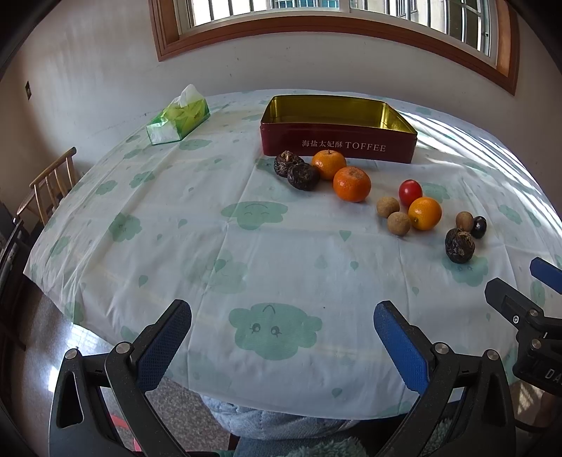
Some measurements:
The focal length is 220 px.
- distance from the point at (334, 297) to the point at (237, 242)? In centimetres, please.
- 10.3 cm
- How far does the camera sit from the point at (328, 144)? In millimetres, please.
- 279 mm
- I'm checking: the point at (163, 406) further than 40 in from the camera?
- No
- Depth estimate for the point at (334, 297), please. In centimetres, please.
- 16.4 cm
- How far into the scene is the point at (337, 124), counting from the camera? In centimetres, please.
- 25.4 cm
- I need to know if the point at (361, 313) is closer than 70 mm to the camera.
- No
